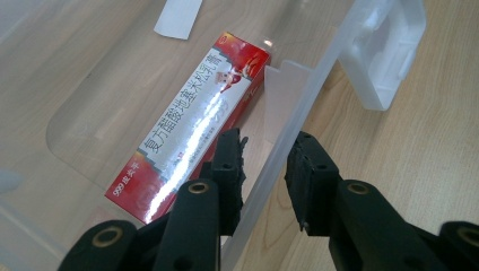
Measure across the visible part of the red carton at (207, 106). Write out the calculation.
Physical size ≈ 14.0 cm
Opposite edges: (131, 213), (252, 45)
Size in the image = √((252 − 131)² + (213 − 45)²) = 207 px
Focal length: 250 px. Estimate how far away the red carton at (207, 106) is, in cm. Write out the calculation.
Distance from the camera = focal length × physical size / size in the image = 250 × 14.0 / 207 = 16.9 cm
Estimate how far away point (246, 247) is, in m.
0.158
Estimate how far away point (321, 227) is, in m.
0.078
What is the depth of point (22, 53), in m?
0.220
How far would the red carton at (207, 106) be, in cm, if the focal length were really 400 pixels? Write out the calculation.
Distance from the camera = focal length × physical size / size in the image = 400 × 14.0 / 207 = 27.1 cm
